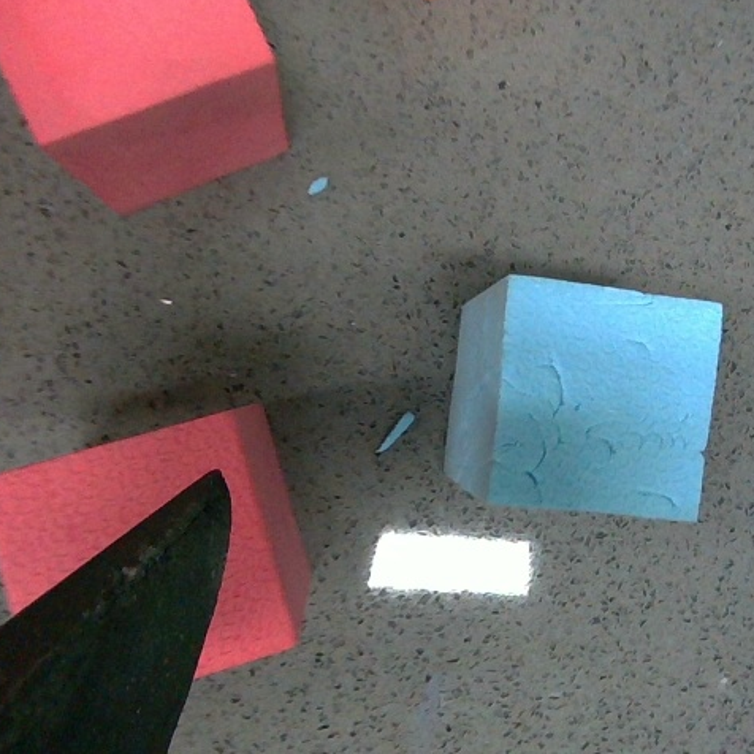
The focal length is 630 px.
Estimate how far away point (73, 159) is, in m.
0.158
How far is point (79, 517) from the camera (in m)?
0.144
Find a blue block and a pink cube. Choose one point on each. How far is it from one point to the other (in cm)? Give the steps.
Blue block: pixel (582, 404), depth ≈ 16.3 cm
Pink cube: pixel (149, 92), depth ≈ 15.0 cm
Difference in the image plane ≈ 13.0 cm
Depth difference = 16.3 - 15.0 = 1.3 cm
Total distance = sqrt(difference in the image plane^2 + depth difference^2) = sqrt(13.0^2 + 1.3^2) = 13.1 cm
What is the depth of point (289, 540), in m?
0.182
